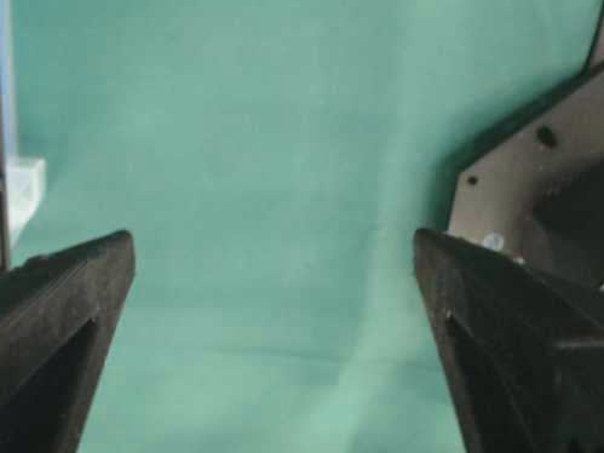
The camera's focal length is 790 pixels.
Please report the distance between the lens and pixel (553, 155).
37.6 cm
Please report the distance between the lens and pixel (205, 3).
36.9 cm
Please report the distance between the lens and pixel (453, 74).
38.7 cm
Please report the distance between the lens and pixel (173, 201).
41.4 cm
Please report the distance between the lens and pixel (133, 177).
40.7 cm
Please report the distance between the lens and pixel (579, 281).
38.1 cm
